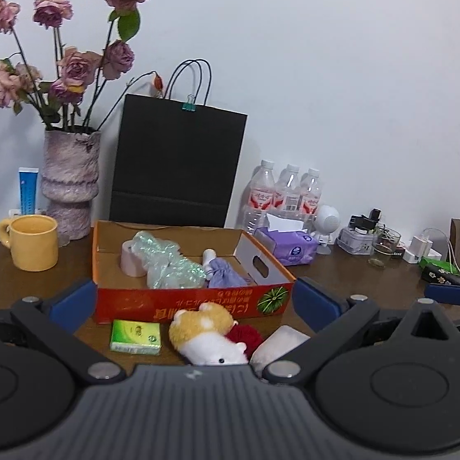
Question: If the orange cardboard box at (123,297) had to be moved to sit on the centre marker, should it go right or left?
Answer: Right.

Question: When grasped by the same hand, would the black paper bag at (176,157) stick out further from the fingers than the yellow mug?
Answer: Yes.

Question: Panning a tight window horizontally from the green packet at (134,338) toward the yellow mug: is that a pan to the left or right?
Answer: Left.

Question: Would a robot that believes the yellow mug is further left than the green packet at (134,338) in this view be mistaken?
Answer: No.

Question: If the green packet at (134,338) and the black paper bag at (176,157) were moved into a crowded drawer, which would need the smaller clear patch, the black paper bag at (176,157) or the green packet at (134,338)?
Answer: The green packet.

Question: Which border of the frame, right or left, lies furthest from the orange cardboard box at (123,297)?
Answer: Right.

